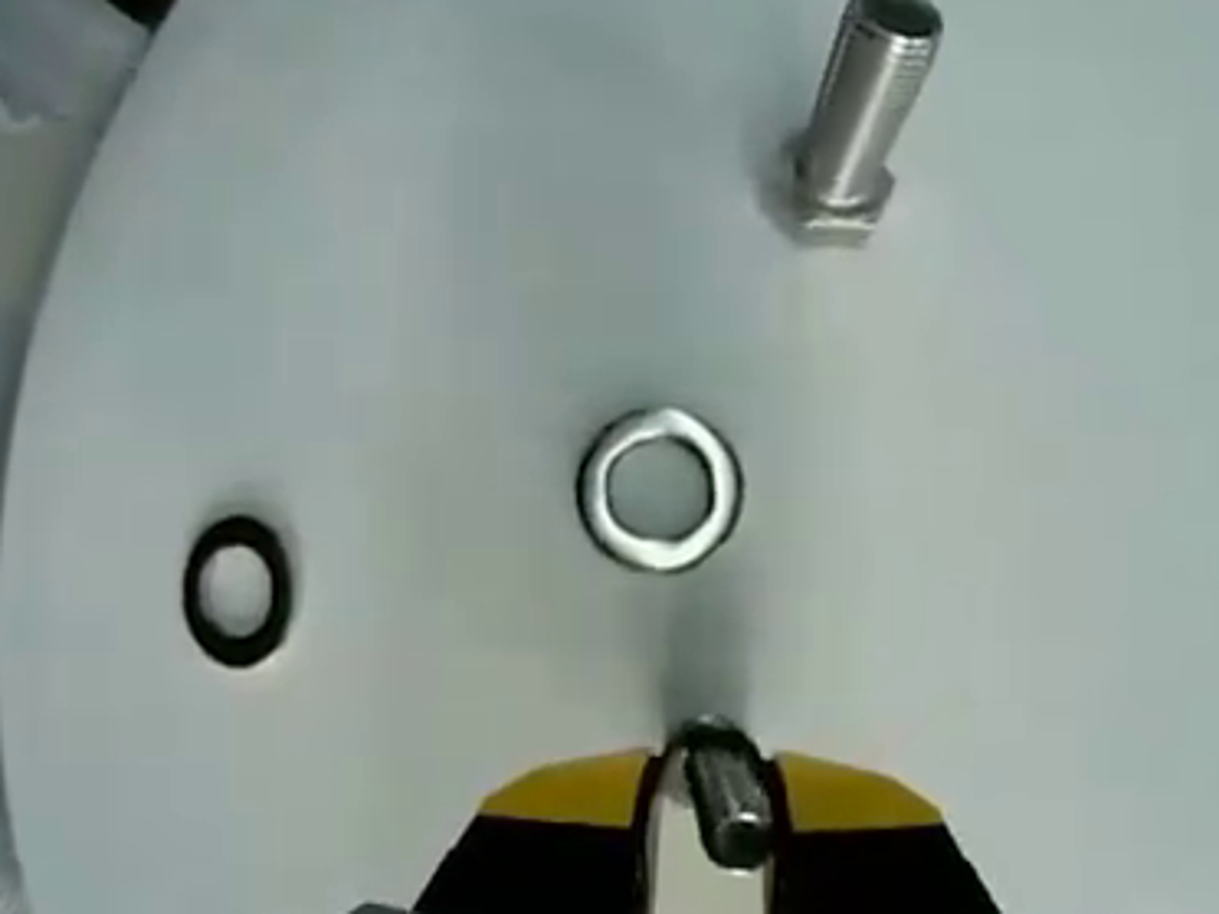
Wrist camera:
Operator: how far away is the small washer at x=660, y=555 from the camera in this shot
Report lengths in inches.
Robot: Estimated at 5.6in.
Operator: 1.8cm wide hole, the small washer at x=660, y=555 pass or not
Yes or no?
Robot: no
